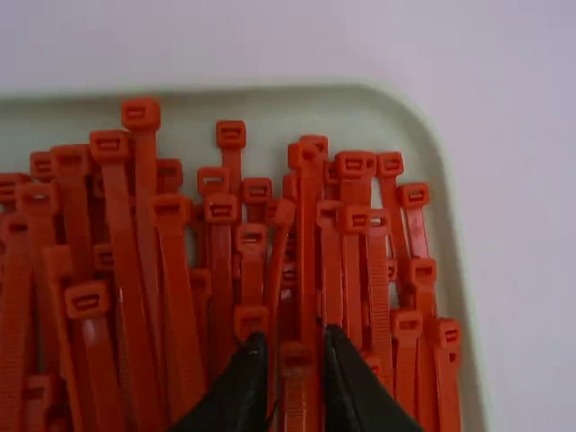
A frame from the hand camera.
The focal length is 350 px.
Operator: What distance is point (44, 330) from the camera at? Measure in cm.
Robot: Approx. 9.1 cm.
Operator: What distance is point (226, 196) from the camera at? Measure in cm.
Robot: Approx. 10.1 cm.
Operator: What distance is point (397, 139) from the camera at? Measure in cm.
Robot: Approx. 12.3 cm.
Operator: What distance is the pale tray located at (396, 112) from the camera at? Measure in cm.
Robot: Approx. 12.1 cm.
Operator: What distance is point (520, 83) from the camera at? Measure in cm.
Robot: Approx. 14.3 cm.
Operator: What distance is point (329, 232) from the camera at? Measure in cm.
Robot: Approx. 10.9 cm.
